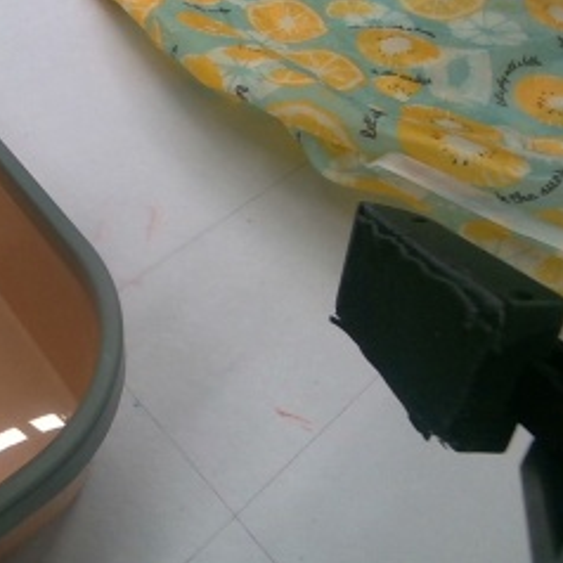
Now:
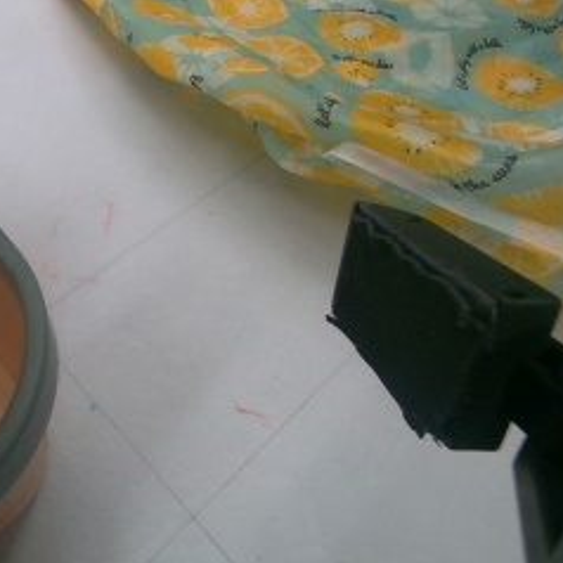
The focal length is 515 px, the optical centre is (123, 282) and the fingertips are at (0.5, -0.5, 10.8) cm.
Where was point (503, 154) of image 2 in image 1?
[551, 168]
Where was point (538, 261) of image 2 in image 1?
out of view
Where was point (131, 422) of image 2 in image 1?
[174, 421]
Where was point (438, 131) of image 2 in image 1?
[485, 144]
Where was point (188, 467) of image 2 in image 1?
[229, 466]
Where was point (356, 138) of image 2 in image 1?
[401, 149]
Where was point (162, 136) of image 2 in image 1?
[203, 144]
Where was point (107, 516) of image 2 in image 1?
[151, 512]
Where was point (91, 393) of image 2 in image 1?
[134, 392]
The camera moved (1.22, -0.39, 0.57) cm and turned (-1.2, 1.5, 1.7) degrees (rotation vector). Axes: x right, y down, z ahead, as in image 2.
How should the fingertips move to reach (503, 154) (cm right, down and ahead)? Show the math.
Match in image 1: (551, 168)
Lens distortion: small
Corrected for the turn = (551, 168) rotated by (1.2, -1.5, -1.7) degrees = (527, 147)
Disparity in x = 527 − 503 = 24 px
Pixels from centre = 527 − 123 = 404 px
Depth = (focal length × move right − pixels from centre × move ahead) ÷ disparity = (515 × 1.22 − 404 × 0.57) ÷ 24 = (628.3 − 230.28) ÷ 24 = 398.02 ÷ 24 = 16.6 cm
Right of the camera ≈ 12.4 cm
Down from the camera ≈ -4.2 cm
Offset = (right, down, depth) − fingertips = (12.4, -4.2, 16.6) − (0.5, -0.5, 10.8) = (11.9, -3.7, 5.8) cm
If I closed now, would that point be between the fingertips? no
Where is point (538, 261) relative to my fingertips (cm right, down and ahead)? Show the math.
Match in image 1: out of view, so can't triangulate
Estimated depth ≈ 16.6 cm
Right of the camera = (x − centre x) × depth ÷ focal length = (538 − 123) × 16.6 ÷ 515 = 13.4 cm
Down from the camera = (y − centre y) × depth ÷ focal length = (261 − 282) × 16.6 ÷ 515 = -0.7 cm
Offset = (right, down, depth) − fingertips = (13.4, -0.7, 16.6) − (0.5, -0.5, 10.8) = (12.9, -0.2, 5.8) cm
If I closed now, would that point be between the fingertips? no
